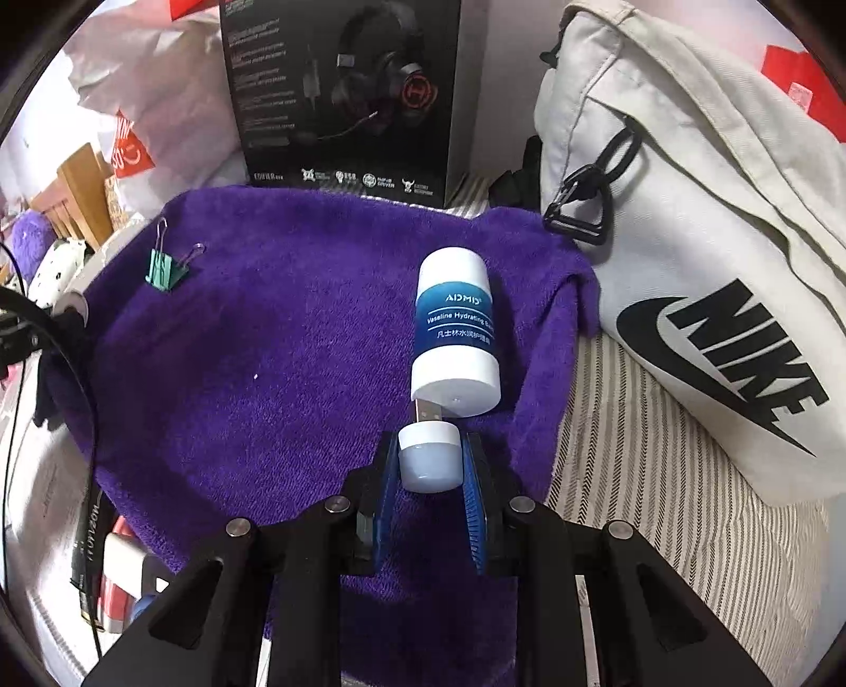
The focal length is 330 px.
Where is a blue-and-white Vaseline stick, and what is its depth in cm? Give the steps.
Position in the image: (453, 368)
Edge pixels: (412, 366), (499, 377)
Apparent size = sqrt((499 - 412)**2 + (377 - 366)**2) = 88 px
Physical size ~ 3.3 cm
Distance from the camera = focal length * physical size / apparent size = 330 * 3.3 / 88 = 12.4 cm
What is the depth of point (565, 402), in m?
0.116
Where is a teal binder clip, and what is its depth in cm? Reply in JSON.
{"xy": [165, 272], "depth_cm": 17.5}
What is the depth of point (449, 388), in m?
0.120
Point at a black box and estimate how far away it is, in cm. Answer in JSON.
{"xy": [353, 96], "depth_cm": 17.5}
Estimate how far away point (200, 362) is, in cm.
15.0
